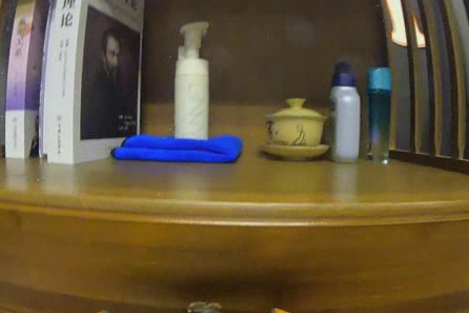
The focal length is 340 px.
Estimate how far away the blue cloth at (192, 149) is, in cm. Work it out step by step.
Real size ≈ 14.3 cm
Edges: (115, 149), (241, 149)
Size in pixels = 241 - 115 = 126 px
Depth = focal length · real size / size in pixels = 340 · 14.3 / 126 = 38.6 cm
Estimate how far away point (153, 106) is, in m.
0.54
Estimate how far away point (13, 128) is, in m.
0.38
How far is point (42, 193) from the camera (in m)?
0.19
